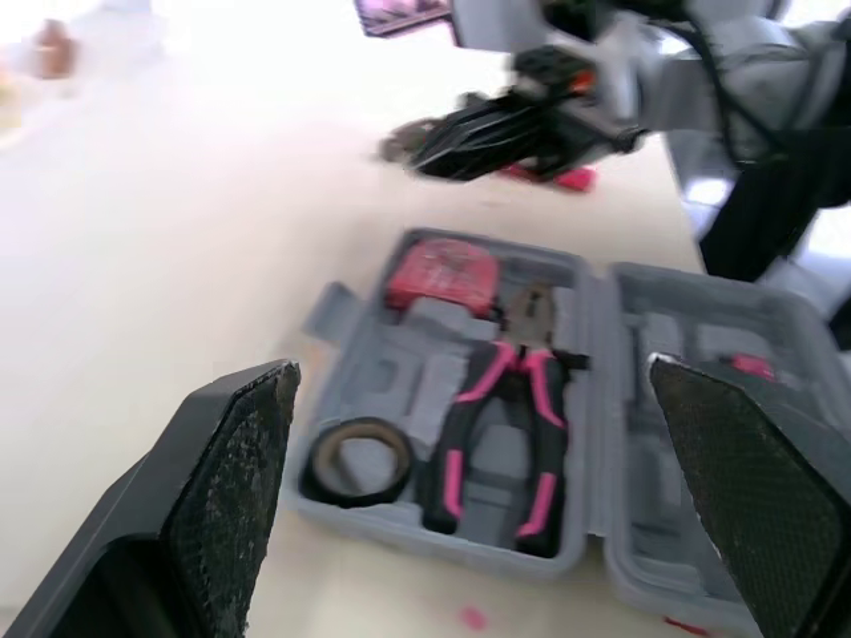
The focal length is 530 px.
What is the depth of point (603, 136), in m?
0.25
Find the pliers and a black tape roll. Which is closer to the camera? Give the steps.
Pliers: pixel (519, 355), depth ≈ 26.2 cm
Black tape roll: pixel (370, 428), depth ≈ 22.8 cm
Compare the depths: 22.8 < 26.2
Answer: black tape roll
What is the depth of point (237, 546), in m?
0.07
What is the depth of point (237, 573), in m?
0.07
